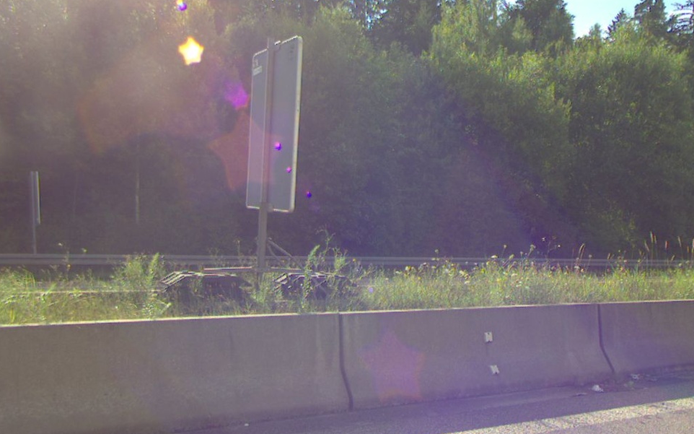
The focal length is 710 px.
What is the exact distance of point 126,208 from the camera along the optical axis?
93.5ft

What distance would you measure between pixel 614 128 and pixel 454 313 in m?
36.3

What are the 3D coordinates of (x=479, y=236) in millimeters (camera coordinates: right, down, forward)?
(6635, 946, 35791)

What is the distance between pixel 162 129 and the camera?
26.6 m

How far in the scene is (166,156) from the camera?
2940 centimetres

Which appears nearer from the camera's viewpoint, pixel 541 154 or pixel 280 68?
pixel 280 68

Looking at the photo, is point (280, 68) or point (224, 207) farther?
point (224, 207)

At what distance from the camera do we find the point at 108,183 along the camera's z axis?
27882mm

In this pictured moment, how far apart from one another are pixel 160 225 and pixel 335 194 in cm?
765

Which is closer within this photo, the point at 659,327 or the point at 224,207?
the point at 659,327

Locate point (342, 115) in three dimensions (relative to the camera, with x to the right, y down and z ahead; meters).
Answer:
(-0.20, -4.14, 30.35)

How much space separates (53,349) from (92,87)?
21.0m

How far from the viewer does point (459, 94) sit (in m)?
35.8

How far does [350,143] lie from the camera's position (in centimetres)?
3111

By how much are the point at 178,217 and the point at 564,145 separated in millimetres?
23061

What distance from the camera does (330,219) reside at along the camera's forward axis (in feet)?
100

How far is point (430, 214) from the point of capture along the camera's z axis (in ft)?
112

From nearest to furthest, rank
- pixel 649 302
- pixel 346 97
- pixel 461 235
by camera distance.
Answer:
pixel 649 302, pixel 346 97, pixel 461 235

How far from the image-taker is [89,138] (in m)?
25.3

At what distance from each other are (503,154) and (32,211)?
78.0 feet

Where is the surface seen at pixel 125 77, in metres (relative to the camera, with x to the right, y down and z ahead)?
(-8.55, -5.16, 27.57)

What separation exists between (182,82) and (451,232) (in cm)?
1519

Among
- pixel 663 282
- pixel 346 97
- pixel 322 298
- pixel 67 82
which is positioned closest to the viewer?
pixel 322 298
